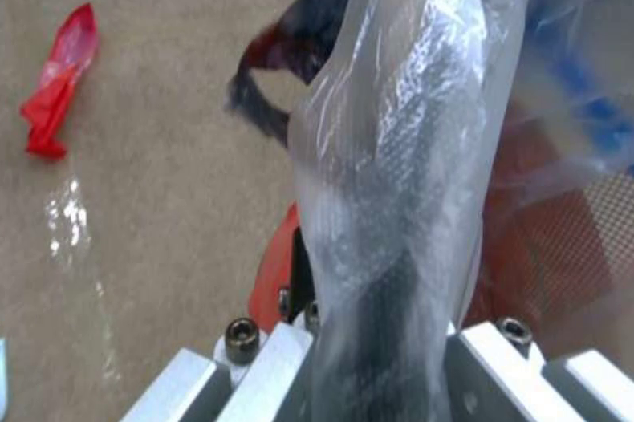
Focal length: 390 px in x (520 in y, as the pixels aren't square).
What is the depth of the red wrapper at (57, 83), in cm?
54.2
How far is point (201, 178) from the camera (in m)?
0.59
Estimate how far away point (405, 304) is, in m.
0.09
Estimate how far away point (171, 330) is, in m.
0.47
